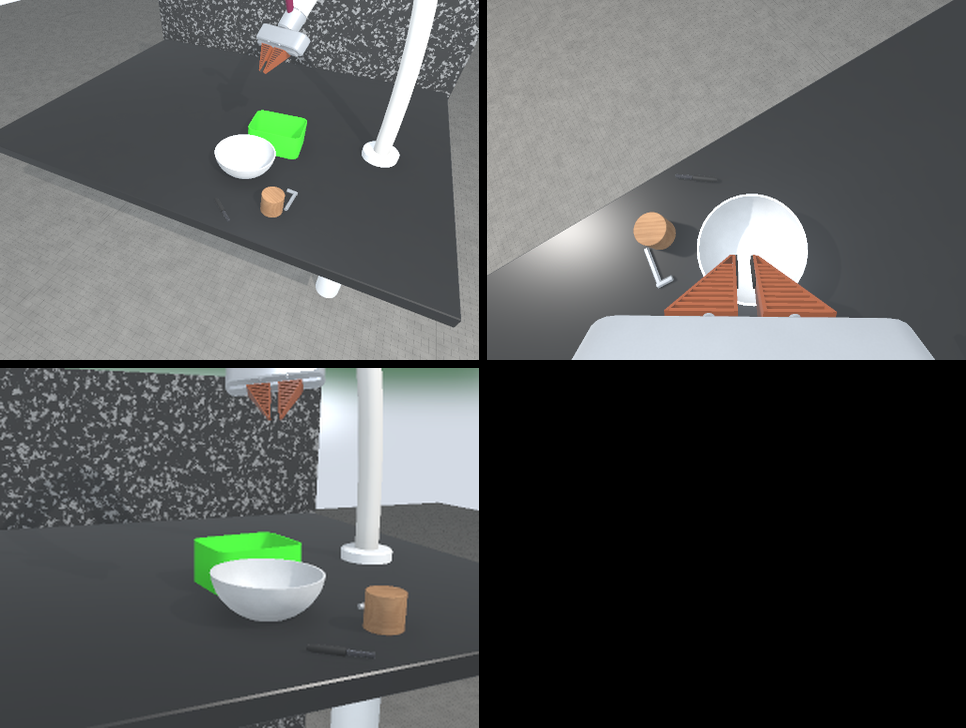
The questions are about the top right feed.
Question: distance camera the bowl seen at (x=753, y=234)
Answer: That's 0.400 meters.

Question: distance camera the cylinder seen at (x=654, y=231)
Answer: That's 0.375 meters.

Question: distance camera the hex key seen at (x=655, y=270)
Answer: That's 0.393 meters.

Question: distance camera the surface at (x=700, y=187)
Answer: That's 0.443 meters.

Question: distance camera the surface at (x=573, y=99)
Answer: That's 1.447 meters.

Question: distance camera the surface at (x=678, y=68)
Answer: That's 1.448 meters.

